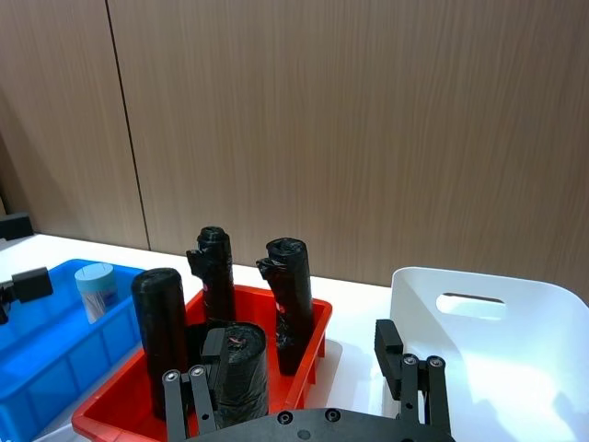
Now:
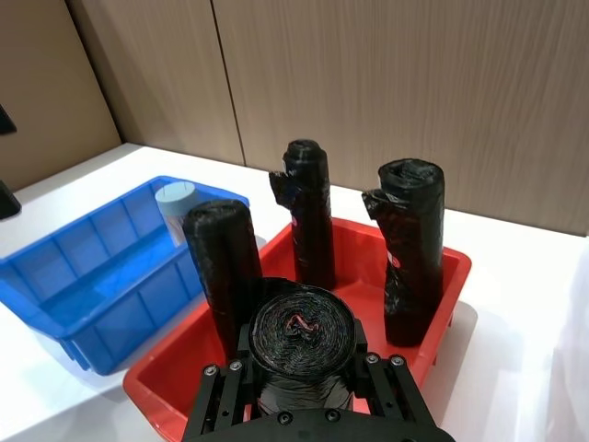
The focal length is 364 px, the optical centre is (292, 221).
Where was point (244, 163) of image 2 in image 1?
[148, 248]
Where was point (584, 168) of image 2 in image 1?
[398, 242]
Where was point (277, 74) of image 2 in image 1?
[182, 175]
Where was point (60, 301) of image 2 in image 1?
out of view
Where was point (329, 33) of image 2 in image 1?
[225, 149]
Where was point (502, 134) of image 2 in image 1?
[348, 221]
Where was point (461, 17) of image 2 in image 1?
[314, 146]
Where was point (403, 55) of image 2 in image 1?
[279, 167]
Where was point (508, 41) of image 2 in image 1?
[343, 163]
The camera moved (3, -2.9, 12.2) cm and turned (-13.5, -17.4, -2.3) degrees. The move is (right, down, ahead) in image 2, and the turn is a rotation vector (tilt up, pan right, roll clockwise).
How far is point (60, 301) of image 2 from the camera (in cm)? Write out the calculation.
In image 1: out of view, so can't triangulate
Depth: about 42.0 cm
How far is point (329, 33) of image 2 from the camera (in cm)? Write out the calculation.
In image 1: (225, 149)
Lens distortion: small
Corrected for the turn = (225, 149) rotated by (13.5, 17.4, 2.3) degrees = (341, 54)
Disparity in y = 54 - 33 = 21 px
Pixels from centre = 54 - 221 = -167 px
Depth = (focal length * move down - pixels from centre * move ahead) / disparity = (364 * (-2.9) - (-167) * 12.2) / 21 = (-1055.6 - (-2037.4)) / 21 = 981.8 / 21 = 46.8 cm
